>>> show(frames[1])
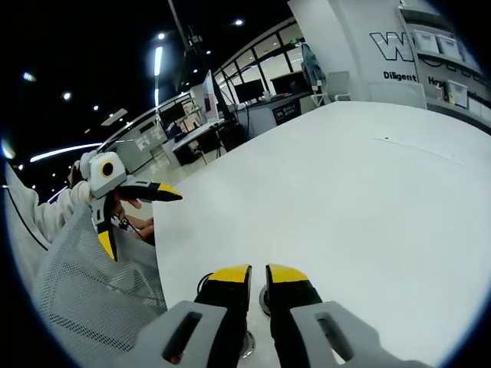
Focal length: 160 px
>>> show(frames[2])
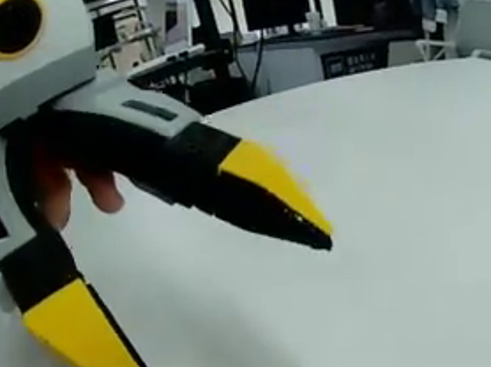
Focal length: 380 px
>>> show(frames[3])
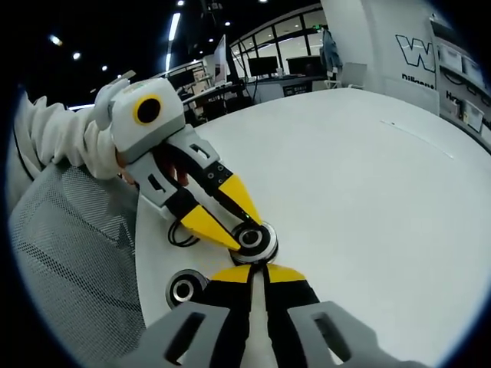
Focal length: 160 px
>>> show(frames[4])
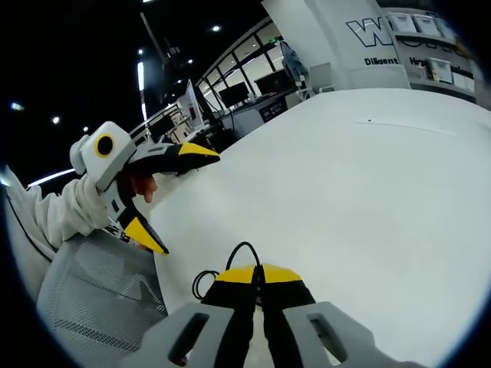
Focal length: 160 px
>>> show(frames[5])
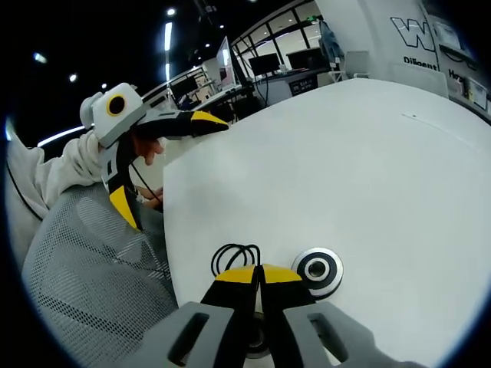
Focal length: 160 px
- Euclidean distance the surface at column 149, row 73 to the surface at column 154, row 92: 47 inches
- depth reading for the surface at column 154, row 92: 169 inches
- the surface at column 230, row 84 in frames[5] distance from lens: 25 inches
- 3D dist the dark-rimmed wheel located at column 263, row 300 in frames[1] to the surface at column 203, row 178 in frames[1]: 17 inches
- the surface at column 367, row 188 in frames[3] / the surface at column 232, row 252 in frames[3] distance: 7 inches
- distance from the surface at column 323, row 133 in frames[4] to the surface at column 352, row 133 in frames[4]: 3 inches
